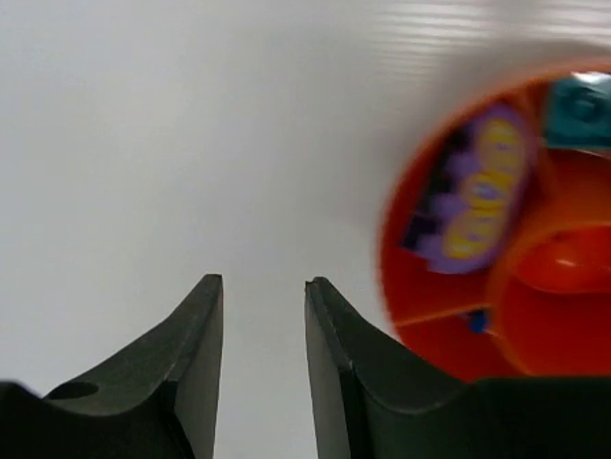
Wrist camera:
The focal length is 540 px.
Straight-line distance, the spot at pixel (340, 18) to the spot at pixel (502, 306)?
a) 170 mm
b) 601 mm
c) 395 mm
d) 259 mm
a
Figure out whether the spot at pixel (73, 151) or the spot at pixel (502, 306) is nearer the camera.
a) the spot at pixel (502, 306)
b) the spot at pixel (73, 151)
a
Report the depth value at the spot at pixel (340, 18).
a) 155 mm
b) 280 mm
b
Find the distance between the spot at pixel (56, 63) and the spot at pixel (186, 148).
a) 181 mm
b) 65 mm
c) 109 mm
c
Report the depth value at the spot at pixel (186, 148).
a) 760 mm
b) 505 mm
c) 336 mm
c
